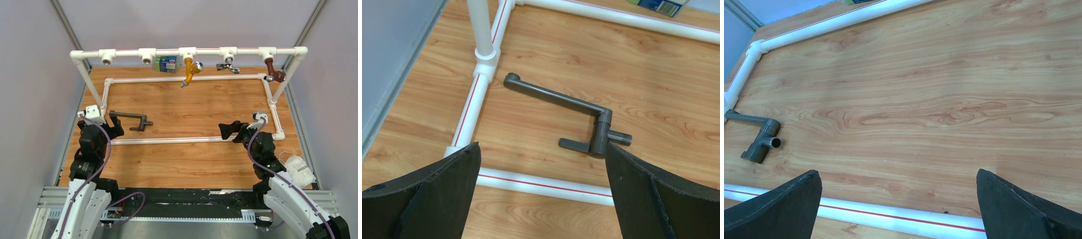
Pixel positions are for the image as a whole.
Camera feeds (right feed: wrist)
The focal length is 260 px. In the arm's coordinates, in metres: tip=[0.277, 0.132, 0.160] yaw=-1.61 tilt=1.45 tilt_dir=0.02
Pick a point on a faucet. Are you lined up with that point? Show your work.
Faucet: at (759, 137)
Spot straight below the gripper: (961, 233)
Error right in the picture ≈ -0.340 m
Error up in the picture ≈ 0.199 m
Picture right, in the arm's axes = (cos(yaw), sin(yaw)) = (cos(-1.61), sin(-1.61)) = (-0.039, -0.999)
Picture up, in the arm's axes = (-sin(yaw), cos(yaw)) = (0.999, -0.039)
Move = error right × picture right + error up × picture up = -0.340 × (-0.039, -0.999) + 0.199 × (0.999, -0.039) = (0.212, 0.332) m
Goal = tip + move = (0.277, 0.132) + (0.212, 0.332) = (0.489, 0.464) m
Length of the move = √(0.212² + 0.332²) = 0.394 m
Lined up (within 0.02 m)? 0.394 ≥ 0.02, so no
